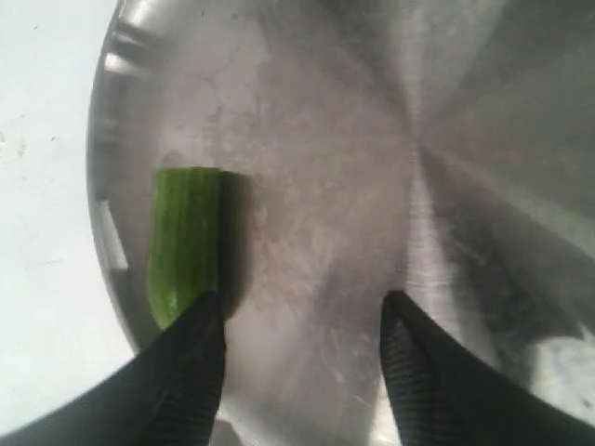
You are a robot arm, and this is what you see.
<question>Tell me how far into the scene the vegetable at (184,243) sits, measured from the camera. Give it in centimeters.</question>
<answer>approx. 16.2 cm</answer>
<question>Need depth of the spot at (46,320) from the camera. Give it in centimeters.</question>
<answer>approx. 23.5 cm</answer>
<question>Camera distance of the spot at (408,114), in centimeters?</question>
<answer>approx. 16.6 cm</answer>
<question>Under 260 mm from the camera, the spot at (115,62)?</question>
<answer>yes</answer>
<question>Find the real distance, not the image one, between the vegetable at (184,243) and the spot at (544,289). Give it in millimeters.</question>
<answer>approx. 119 mm</answer>
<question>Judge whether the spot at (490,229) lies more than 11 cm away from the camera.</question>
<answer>yes</answer>
